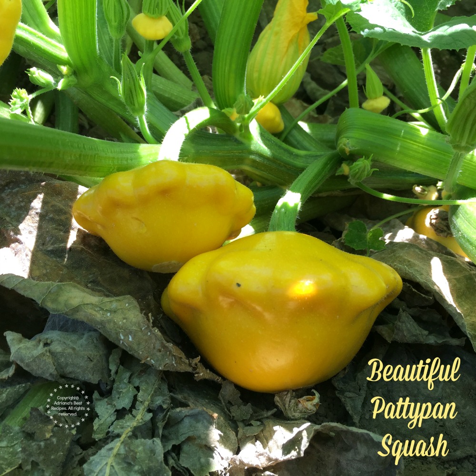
Please identify which of the small green squash bud at pixel (x=133, y=88) and the green plant stem at pixel (x=349, y=62) is nearest the camera. -> the small green squash bud
What does the small yellow pattypan squash at pixel (x=280, y=307) measure lengthwise, in millimeters? -> 110 mm
Actual length of the small green squash bud at pixel (x=133, y=88), please. Measure in millimeters. -> 32 mm
How far from the camera would you say the small yellow pattypan squash at pixel (x=280, y=307) is, in millimeters? -> 378 mm
